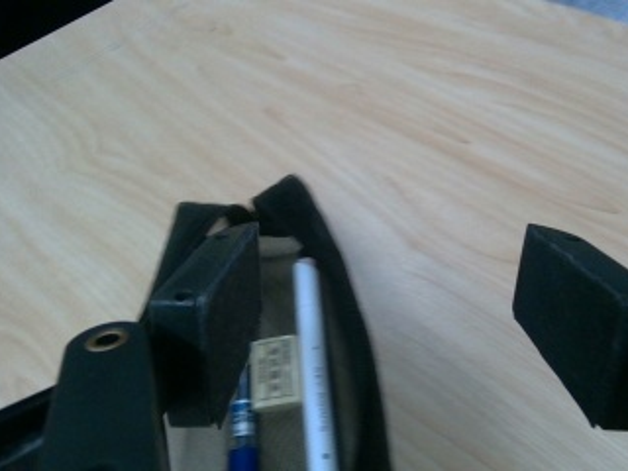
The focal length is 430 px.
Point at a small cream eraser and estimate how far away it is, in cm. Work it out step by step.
Location: (273, 362)
Edges: (272, 339), (277, 409)
Span in the image = √((277 − 272)² + (409 − 339)²) = 70 px
True span ≈ 3.4 cm
Distance from the camera = focal length × true span ÷ span in the image = 430 × 3.4 ÷ 70 = 20.9 cm
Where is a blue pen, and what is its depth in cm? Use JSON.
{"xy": [244, 446], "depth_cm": 18.6}
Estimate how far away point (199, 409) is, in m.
0.07
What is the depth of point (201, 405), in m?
0.07
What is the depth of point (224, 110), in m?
0.33
